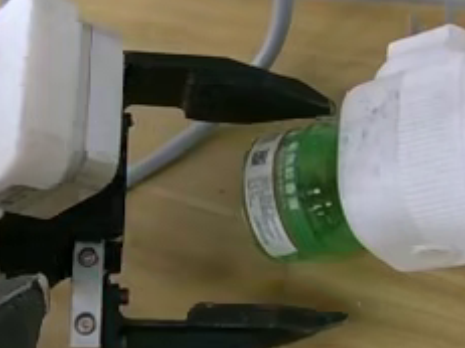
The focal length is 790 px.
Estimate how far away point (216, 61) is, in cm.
24.5
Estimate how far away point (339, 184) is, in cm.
24.7
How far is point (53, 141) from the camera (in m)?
0.177
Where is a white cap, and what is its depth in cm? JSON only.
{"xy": [437, 153], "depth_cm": 22.3}
